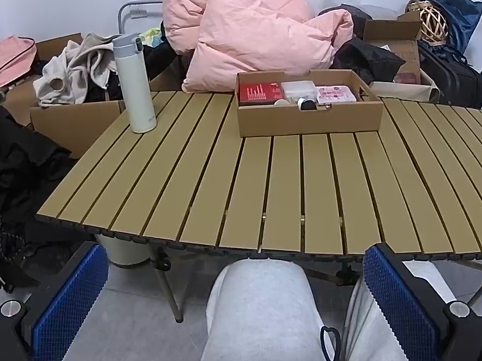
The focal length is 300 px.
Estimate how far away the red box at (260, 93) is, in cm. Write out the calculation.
Actual size: about 10.9 cm
Endpoints: (237, 94), (283, 93)
Apparent size = sqrt((283 - 237)^2 + (94 - 93)^2) = 46 px
Distance from the camera = focal length * actual size / apparent size = 300 * 10.9 / 46 = 71.1 cm
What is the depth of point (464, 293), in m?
0.723
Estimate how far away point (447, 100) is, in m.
0.733
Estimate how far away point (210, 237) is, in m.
0.416
